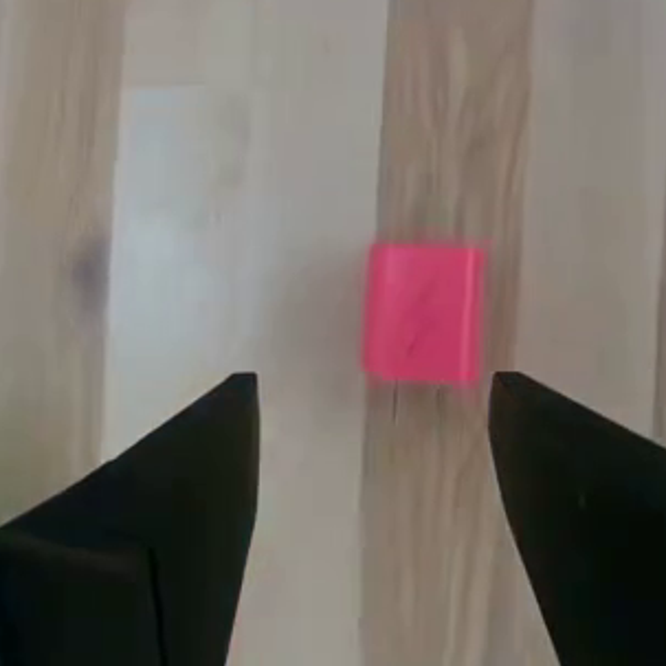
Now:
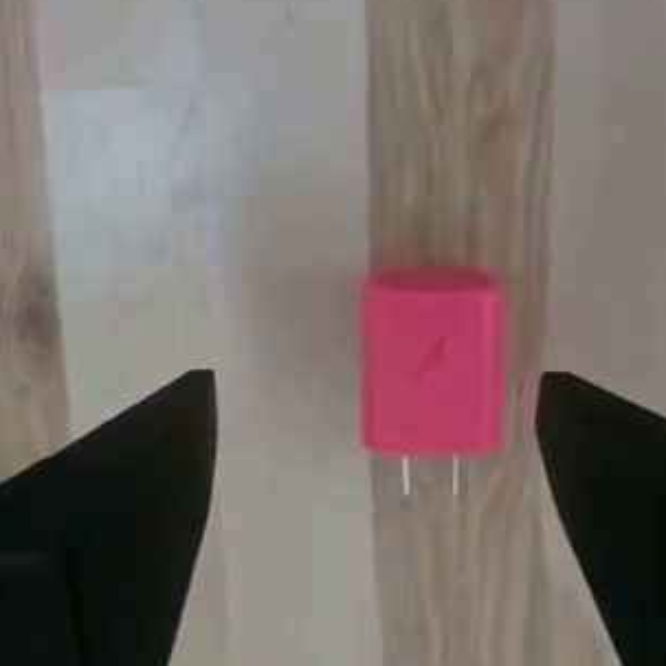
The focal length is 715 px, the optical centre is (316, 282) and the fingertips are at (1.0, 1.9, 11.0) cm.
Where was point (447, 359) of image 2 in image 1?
[434, 300]
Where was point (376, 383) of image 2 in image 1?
[375, 319]
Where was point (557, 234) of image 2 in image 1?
[528, 230]
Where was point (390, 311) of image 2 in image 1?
[390, 264]
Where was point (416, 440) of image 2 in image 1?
[405, 366]
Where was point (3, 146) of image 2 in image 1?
[83, 128]
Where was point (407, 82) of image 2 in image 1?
[414, 99]
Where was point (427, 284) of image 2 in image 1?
[421, 249]
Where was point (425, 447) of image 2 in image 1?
[412, 372]
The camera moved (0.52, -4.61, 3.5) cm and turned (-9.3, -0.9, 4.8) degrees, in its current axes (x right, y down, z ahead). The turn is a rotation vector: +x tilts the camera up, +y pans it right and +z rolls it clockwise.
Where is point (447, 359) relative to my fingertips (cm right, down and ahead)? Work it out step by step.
Same point in image 1: (434, 300)
Lens distortion: small
Without the rotation = (434, 300) rotated by (9.3, 0.9, -4.8) degrees = (443, 173)
Disparity in y = 173 - 359 = -186 px
Pixels from centre = 173 - 282 = -109 px
Depth = (focal length * move down - pixels from centre * move ahead) / disparity = (715 * (-4.61) - (-109) * 3.5) / (-186) = (-3296.15 - (-381.5)) / (-186) = -2914.65 / (-186) = 15.7 cm
Right of the camera = (x - centre x) * depth / focal length = (447 - 316) * 15.7 / 715 = 2.9 cm
Down from the camera = (y - centre y) * depth / focal length = (359 - 282) * 15.7 / 715 = 1.7 cm
Offset = (right, down, depth) - fingertips = (2.9, 1.7, 15.7) - (1.0, 1.9, 11.0) = (1.9, -0.2, 4.7) cm
Would closing now pinch that exact spot? no
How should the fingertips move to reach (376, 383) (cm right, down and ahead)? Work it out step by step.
Same point in image 1: (375, 319)
Lens distortion: small
Without the rotation = (375, 319) rotated by (9.3, 0.9, -4.8) degrees = (385, 197)
Disparity in y = 197 - 383 = -186 px
Pixels from centre = 197 - 282 = -85 px
Depth = (focal length * move down - pixels from centre * move ahead) / disparity = (715 * (-4.61) - (-85) * 3.5) / (-186) = (-3296.15 - (-297.5)) / (-186) = -2998.65 / (-186) = 16.1 cm
Right of the camera = (x - centre x) * depth / focal length = (376 - 316) * 16.1 / 715 = 1.4 cm
Down from the camera = (y - centre y) * depth / focal length = (383 - 282) * 16.1 / 715 = 2.3 cm
Offset = (right, down, depth) - fingertips = (1.4, 2.3, 16.1) - (1.0, 1.9, 11.0) = (0.4, 0.4, 5.1) cm
Would closing now pinch that exact spot? no
